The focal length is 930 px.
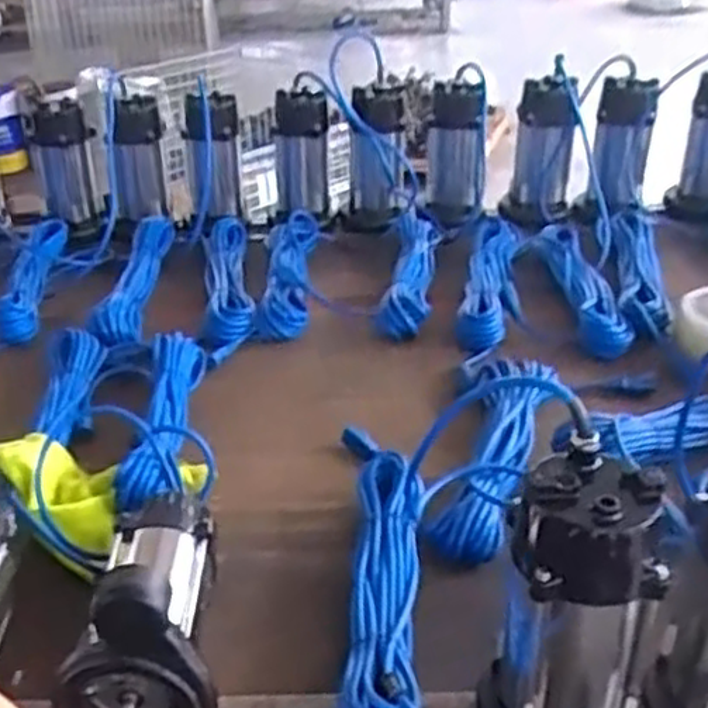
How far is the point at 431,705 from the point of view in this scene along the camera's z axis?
74.1 centimetres

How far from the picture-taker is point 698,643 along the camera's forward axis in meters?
0.71

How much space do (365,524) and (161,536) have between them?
20.4 cm

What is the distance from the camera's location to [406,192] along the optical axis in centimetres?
154.5

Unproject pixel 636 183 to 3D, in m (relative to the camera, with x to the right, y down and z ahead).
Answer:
(0.442, -0.268, 1.542)

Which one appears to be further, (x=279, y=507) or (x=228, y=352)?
(x=228, y=352)

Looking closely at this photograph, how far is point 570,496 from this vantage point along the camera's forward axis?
2.053 ft

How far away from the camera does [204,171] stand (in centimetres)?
147.4

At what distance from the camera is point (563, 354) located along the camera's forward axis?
49.07 inches

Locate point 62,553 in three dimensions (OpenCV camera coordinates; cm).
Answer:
(-26.9, 18.5, 83.6)

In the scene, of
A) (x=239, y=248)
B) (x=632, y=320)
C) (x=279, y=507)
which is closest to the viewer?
(x=279, y=507)

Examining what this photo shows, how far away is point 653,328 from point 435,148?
1.621 ft

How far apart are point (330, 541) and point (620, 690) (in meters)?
0.32

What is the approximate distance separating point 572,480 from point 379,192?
979mm

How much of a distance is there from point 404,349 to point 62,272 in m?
0.57

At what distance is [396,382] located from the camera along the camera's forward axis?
117.2 centimetres

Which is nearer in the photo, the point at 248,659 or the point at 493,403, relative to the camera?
the point at 248,659

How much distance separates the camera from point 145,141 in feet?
4.76

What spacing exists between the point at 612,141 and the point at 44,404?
0.95 m

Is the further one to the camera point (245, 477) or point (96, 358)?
point (96, 358)

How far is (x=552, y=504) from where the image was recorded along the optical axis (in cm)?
62.7

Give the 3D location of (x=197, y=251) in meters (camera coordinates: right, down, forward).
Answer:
(-0.256, -0.167, 1.509)

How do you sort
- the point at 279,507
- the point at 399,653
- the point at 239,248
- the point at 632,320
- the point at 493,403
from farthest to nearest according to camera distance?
the point at 239,248 → the point at 632,320 → the point at 493,403 → the point at 279,507 → the point at 399,653
